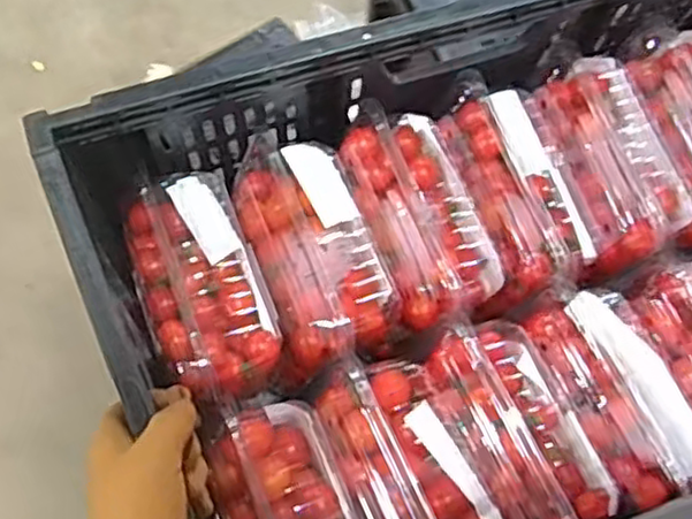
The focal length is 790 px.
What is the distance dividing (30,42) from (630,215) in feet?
5.246

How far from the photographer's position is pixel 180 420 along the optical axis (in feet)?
1.363

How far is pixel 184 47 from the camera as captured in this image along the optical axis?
1733 millimetres

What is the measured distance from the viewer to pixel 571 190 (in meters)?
0.593

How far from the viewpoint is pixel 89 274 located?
449 millimetres

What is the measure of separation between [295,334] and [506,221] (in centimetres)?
16.9

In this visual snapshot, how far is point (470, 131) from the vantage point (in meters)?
0.587

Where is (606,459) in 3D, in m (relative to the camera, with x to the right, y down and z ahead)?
(0.169, 0.131, 0.517)

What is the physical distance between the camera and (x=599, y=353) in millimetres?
526

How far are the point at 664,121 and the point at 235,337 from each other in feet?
1.165

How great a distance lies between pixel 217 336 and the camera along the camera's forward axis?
54.2cm

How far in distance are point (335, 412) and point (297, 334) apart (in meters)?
0.063

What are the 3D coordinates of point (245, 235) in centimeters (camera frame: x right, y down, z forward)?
(-7.3, -1.7, 56.7)

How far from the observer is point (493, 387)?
50.6 centimetres

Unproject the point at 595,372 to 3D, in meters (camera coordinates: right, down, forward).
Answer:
(0.165, 0.075, 0.527)

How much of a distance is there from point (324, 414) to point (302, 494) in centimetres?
5.4

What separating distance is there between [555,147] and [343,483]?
0.293 metres

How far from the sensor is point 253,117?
55.4 cm
